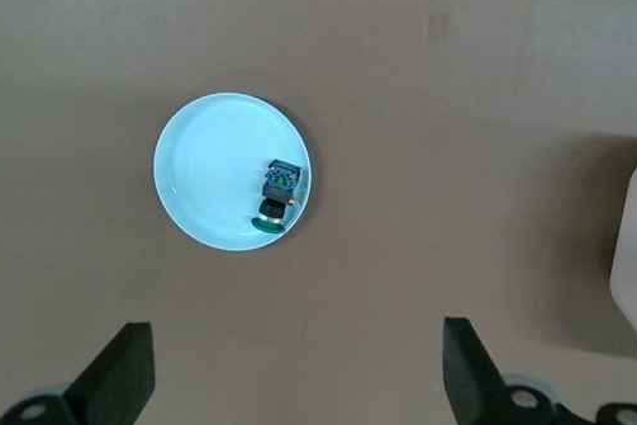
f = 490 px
**In a right-to-left scan of the image, is the light blue plate at pixel 217,151 met after or before the midpoint?**
after

**If each half of the frame held a separate inventory, which half's inventory, right or left, would contain the light blue plate at pixel 217,151?**
left

